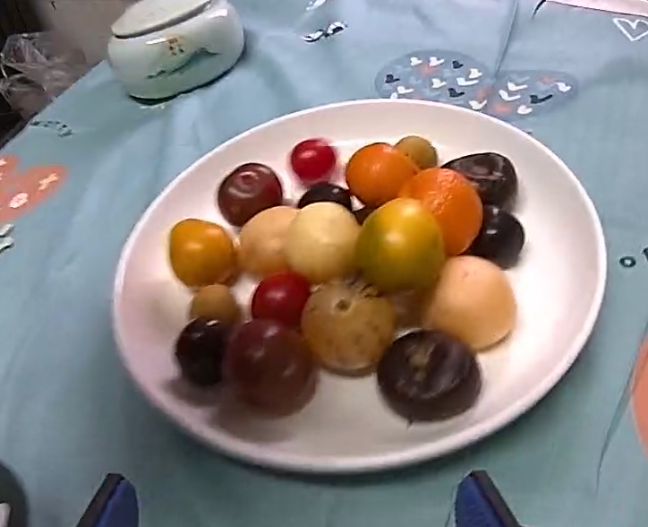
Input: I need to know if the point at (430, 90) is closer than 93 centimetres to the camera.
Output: yep
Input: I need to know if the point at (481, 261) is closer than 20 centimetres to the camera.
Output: nope
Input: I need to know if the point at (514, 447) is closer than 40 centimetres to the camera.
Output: yep
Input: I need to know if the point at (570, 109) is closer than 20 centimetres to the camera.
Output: nope
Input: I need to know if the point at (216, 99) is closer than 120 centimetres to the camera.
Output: yep
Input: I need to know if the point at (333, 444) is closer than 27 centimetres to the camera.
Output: yep
